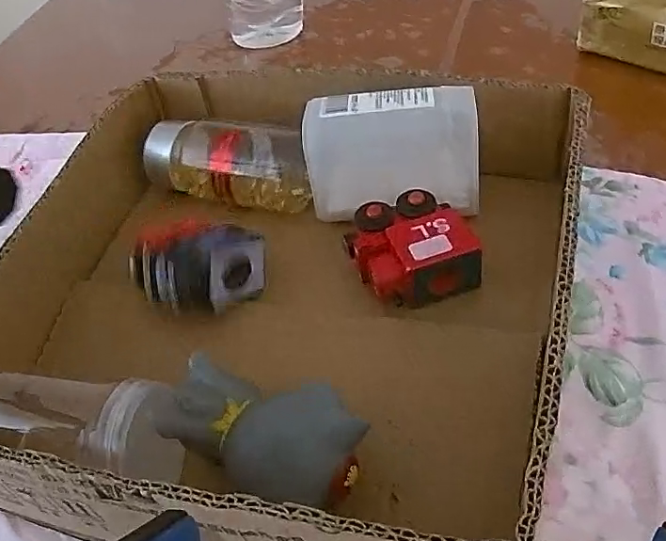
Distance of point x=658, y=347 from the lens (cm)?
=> The camera is 30.2 cm from point x=658, y=347.
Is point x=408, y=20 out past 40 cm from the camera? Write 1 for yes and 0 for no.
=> 1
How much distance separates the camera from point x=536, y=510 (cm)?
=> Looks like 18.2 cm.
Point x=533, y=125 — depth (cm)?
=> Maybe 35.3 cm.
